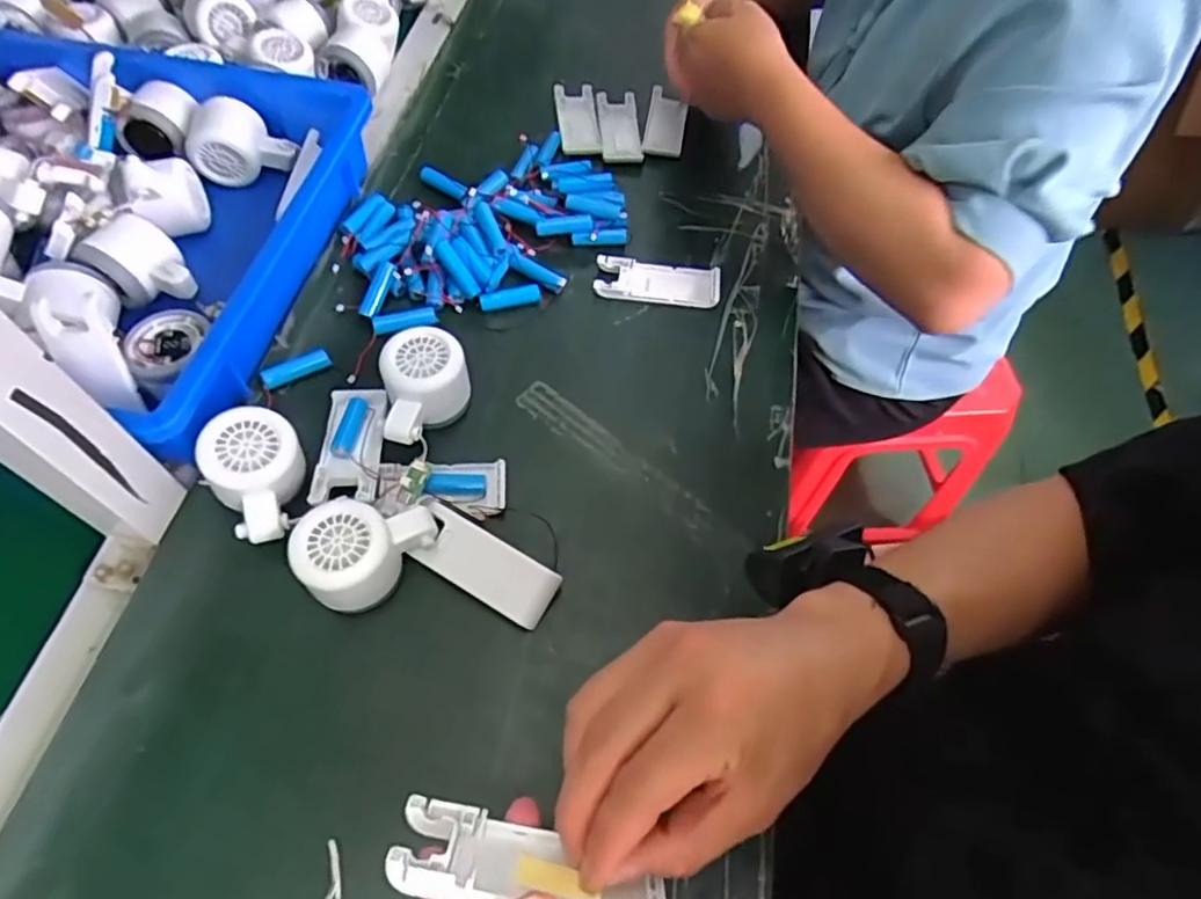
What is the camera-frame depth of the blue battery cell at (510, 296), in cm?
56.3
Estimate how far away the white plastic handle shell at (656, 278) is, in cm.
57.3
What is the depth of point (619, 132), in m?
0.668
